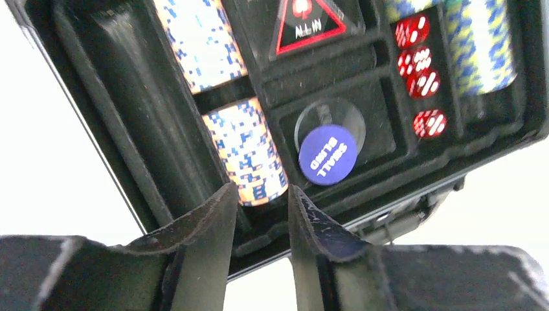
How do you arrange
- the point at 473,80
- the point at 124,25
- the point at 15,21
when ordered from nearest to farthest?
1. the point at 15,21
2. the point at 124,25
3. the point at 473,80

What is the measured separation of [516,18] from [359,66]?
117 mm

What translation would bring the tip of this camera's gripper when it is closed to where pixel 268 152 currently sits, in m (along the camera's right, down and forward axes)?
(0.003, -0.021, 0.040)

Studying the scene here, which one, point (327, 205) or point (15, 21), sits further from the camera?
point (327, 205)

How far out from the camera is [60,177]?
207mm

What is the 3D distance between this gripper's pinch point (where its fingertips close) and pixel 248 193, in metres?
0.04

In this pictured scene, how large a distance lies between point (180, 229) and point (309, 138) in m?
0.15

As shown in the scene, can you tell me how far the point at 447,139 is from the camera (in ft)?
0.77

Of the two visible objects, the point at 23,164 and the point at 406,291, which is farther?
the point at 23,164

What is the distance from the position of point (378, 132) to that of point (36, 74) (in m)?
0.26

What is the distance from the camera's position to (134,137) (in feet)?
0.60

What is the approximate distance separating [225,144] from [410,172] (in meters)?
0.14

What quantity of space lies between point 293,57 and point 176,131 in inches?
4.02

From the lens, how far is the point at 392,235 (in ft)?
0.83

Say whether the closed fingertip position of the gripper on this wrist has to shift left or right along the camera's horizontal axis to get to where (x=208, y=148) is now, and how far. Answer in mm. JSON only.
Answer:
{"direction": "left", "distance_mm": 40}

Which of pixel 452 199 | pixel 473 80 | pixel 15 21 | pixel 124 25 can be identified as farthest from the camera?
pixel 452 199

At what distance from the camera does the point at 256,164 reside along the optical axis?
18.5 centimetres

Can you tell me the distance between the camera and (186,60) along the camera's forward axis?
167mm

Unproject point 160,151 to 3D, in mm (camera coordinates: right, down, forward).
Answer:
(-83, -4, 204)

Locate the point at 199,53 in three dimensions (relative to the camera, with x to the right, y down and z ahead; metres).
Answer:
(-0.044, -0.061, 0.164)

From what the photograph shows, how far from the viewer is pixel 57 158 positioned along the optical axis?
0.20m

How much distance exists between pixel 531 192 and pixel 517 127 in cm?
12.5

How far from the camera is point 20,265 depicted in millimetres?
32

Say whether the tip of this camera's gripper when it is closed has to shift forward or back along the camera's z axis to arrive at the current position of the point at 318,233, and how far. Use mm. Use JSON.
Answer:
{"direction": "back", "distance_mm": 67}

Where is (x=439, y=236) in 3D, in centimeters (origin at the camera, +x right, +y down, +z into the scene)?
(17.4, 8.2, 28.9)

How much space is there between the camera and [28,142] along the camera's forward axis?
19.7 centimetres

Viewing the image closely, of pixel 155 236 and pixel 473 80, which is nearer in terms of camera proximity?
pixel 155 236
